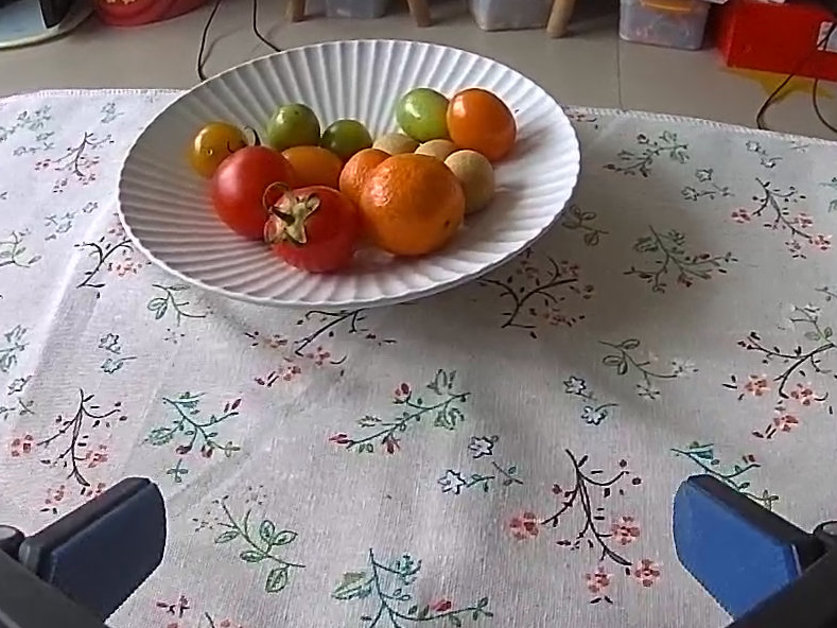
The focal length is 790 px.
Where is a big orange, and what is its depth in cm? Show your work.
Position in the image: (411, 204)
Edge pixels: (375, 242), (448, 168)
Size in pixels = √((448 − 375)² + (242 − 168)²) = 104 px
Actual size ≈ 3.9 cm
Depth = focal length × actual size ÷ size in pixels = 790 × 3.9 ÷ 104 = 29.6 cm
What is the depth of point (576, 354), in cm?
29.9
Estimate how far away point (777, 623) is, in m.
0.067
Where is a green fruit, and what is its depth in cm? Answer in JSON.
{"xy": [422, 112], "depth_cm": 35.8}
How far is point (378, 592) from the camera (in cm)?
23.1
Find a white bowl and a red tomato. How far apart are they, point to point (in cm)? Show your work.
White bowl: pixel (358, 79), depth ≈ 40.0 cm
Red tomato: pixel (316, 223), depth ≈ 28.6 cm
Gap across the image ≈ 8.7 cm
Depth gap = 40.0 − 28.6 = 11.4 cm
Distance = √(gap across the image² + depth gap²) = √(8.7² + 11.4²) = 14.3 cm
